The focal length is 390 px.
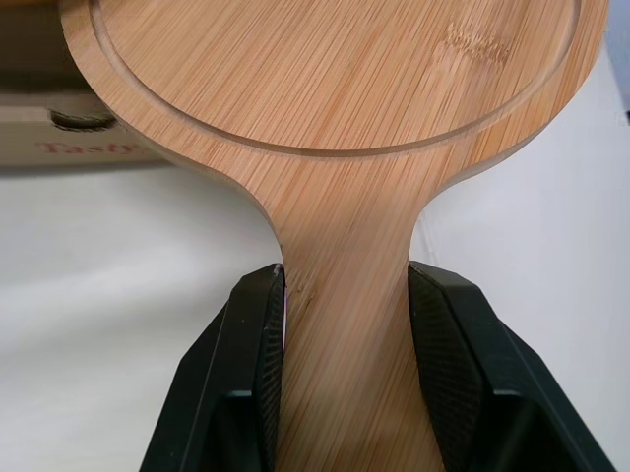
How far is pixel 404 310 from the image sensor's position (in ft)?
0.301

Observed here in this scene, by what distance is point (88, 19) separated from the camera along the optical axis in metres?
0.121

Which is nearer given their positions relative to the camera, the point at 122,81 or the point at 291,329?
the point at 291,329

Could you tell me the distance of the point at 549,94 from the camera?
0.116m

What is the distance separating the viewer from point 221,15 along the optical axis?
123mm

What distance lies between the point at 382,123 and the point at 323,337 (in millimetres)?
63

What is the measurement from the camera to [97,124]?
144 mm

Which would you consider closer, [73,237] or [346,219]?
[346,219]

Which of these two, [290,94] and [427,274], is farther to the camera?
[290,94]

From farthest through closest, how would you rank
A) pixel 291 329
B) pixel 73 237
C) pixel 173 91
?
1. pixel 73 237
2. pixel 173 91
3. pixel 291 329

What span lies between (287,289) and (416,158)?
5.1 centimetres

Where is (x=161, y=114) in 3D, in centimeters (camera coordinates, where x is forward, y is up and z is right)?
(11.2, 3.6, -4.5)

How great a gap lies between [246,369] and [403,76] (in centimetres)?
9.7

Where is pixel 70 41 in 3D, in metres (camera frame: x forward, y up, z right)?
(0.117, 0.060, -0.076)

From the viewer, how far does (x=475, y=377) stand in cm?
6.0

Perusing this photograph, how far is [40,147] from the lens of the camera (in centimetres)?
14.5

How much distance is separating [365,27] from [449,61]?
0.095 ft

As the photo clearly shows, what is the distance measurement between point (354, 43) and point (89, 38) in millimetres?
82

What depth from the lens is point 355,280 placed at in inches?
3.70

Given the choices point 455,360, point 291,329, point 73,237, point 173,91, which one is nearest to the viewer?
point 455,360

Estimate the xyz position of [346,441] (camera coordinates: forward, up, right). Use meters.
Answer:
(0.082, -0.044, 0.006)

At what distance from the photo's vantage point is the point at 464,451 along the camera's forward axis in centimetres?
6.5

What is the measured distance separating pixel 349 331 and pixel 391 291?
0.014m
